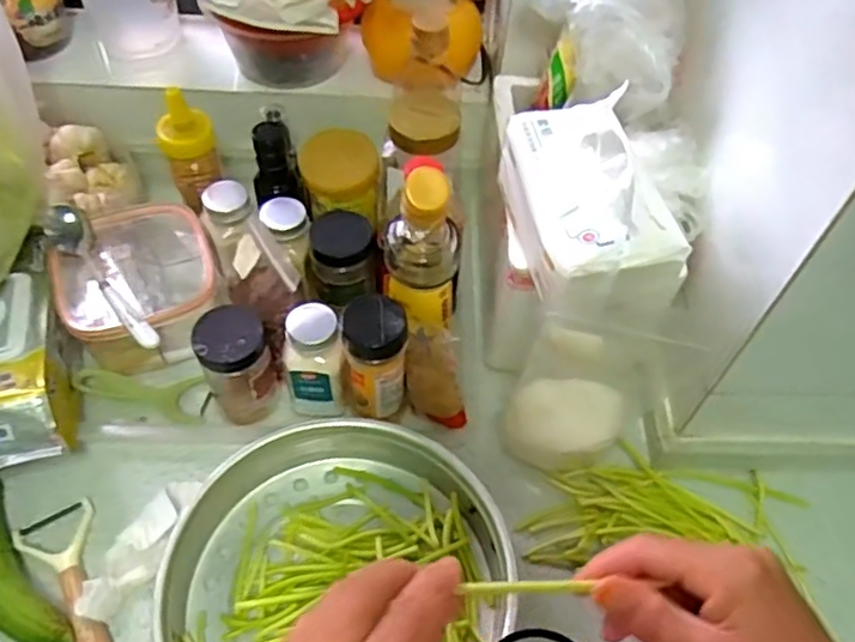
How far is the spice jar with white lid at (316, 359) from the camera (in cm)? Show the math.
Edge pixels: (311, 301), (314, 416)
Actual size ≈ 10.1 cm
Size in the image = √((314 − 311)² + (416 − 301)²) = 115 px
Focal length ≈ 720 px
Depth = focal length × actual size / size in the image = 720 × 10.1 / 115 = 63.2 cm
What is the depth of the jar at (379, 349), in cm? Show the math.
Edge pixels: (374, 294), (374, 419)
Actual size ≈ 10.7 cm
Size in the image = 419 − 294 = 125 px
Depth = focal length × actual size / size in the image = 720 × 10.7 / 125 = 61.6 cm
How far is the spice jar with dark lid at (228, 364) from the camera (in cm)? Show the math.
Edge pixels: (219, 305), (251, 423)
Actual size ≈ 10.6 cm
Size in the image = √((251 − 219)² + (423 − 305)²) = 122 px
Depth = focal length × actual size / size in the image = 720 × 10.6 / 122 = 62.6 cm
